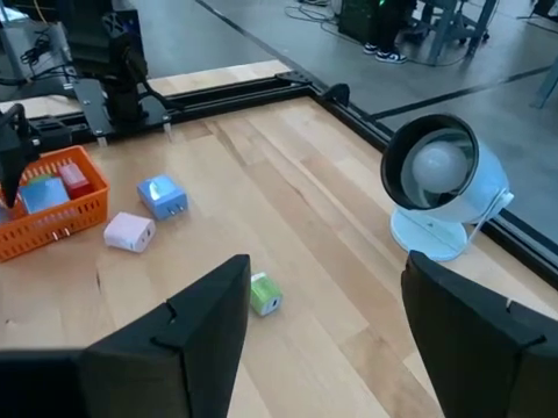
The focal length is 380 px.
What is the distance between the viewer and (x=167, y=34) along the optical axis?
336.0 cm

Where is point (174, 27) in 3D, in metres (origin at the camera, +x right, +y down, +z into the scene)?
(-0.955, -1.677, 3.493)

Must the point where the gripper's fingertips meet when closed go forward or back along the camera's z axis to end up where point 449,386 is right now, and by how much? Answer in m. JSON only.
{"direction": "back", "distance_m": 0.029}

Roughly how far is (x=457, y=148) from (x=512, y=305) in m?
0.374

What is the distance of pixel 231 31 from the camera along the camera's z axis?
349.8 cm

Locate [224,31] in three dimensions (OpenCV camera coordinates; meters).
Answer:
(-0.496, -1.637, 3.486)

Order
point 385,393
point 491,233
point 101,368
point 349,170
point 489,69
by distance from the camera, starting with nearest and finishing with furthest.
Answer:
point 101,368 → point 385,393 → point 491,233 → point 349,170 → point 489,69

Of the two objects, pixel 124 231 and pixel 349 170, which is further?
pixel 349 170

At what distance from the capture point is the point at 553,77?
2714 millimetres

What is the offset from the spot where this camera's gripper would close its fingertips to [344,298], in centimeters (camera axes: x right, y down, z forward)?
(6.1, 8.6, 32.6)

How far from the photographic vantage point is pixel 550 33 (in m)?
4.254

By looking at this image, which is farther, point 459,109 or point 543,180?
point 459,109

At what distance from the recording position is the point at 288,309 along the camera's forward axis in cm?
42.0

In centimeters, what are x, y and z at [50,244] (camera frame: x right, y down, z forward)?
(-27.7, 4.3, 46.9)

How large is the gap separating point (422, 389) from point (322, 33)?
3829mm

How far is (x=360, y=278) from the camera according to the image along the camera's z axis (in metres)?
0.458

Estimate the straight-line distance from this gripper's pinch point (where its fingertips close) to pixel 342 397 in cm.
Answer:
29.6

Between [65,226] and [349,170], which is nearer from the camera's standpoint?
[65,226]

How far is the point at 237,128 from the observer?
690 millimetres

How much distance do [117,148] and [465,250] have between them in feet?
1.807

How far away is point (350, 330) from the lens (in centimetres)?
40.6

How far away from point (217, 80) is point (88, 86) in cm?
24.7

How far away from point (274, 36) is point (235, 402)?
11.901ft

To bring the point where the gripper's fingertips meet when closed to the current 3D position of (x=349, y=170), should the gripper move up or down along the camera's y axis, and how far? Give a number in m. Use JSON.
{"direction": "up", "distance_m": 0.082}

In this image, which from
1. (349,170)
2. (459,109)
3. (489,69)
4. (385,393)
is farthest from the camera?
(489,69)

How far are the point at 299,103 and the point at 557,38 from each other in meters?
4.901

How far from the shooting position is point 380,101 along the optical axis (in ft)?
8.831
